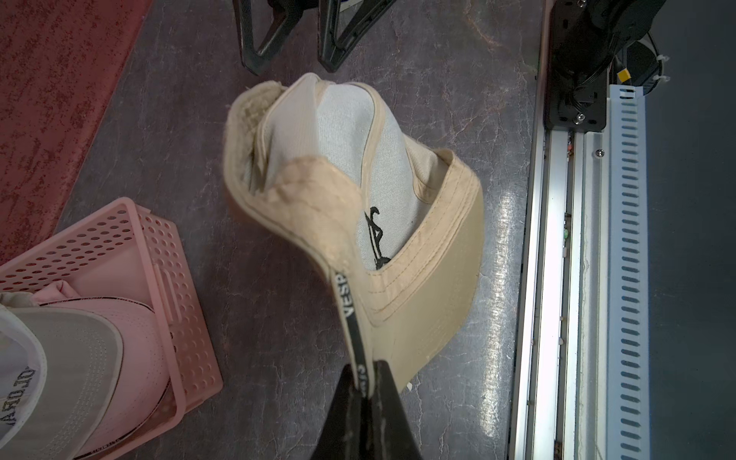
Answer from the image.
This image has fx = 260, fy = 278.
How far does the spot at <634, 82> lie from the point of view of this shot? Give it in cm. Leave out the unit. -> 35.2
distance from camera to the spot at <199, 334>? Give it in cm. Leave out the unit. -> 33.1
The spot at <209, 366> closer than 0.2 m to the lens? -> no
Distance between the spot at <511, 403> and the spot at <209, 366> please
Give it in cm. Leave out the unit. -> 36.5
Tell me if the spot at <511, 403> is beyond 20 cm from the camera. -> yes
